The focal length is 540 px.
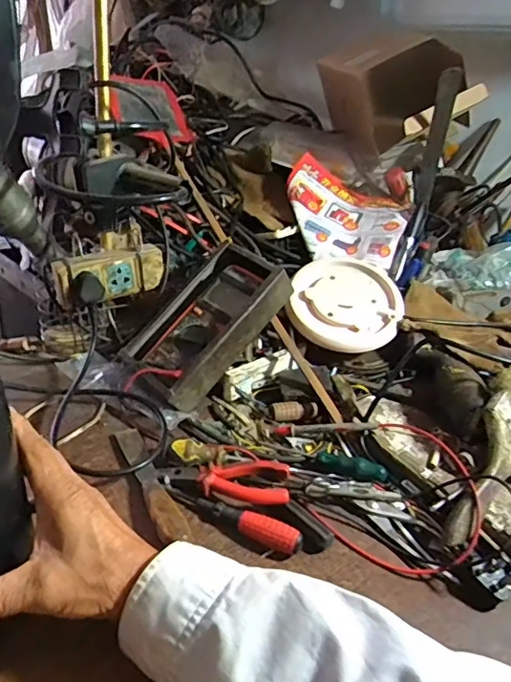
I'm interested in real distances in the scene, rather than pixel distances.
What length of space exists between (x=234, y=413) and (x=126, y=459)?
14.7 centimetres

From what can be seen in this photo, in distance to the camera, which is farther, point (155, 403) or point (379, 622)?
point (155, 403)

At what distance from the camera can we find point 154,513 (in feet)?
1.56

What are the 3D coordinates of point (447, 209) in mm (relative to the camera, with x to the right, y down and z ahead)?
(387, -265, 1098)

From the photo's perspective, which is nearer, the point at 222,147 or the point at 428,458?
the point at 428,458

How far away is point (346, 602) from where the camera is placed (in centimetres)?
34.3

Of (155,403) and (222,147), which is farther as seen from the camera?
(222,147)

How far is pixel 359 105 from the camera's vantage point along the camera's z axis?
953mm

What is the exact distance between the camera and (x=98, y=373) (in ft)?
2.08

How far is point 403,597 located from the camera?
45.2 centimetres

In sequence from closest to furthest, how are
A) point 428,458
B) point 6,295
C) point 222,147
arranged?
1. point 428,458
2. point 222,147
3. point 6,295

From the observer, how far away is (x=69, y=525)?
350mm

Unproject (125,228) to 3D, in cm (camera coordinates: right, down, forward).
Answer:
(-17.9, -15.4, 73.0)

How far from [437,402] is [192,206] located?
46.3 centimetres

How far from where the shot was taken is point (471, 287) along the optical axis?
841mm

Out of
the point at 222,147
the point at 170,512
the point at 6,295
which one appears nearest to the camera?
the point at 170,512

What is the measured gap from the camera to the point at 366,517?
1.708ft

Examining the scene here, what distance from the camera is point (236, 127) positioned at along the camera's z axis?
1145 millimetres

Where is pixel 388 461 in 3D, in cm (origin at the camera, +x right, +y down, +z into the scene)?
(13.8, 12.6, 56.4)

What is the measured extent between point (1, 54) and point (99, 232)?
377mm

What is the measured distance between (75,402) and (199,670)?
36.9 cm

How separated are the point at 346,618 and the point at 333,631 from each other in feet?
0.04

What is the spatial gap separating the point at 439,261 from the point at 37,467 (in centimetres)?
78.2
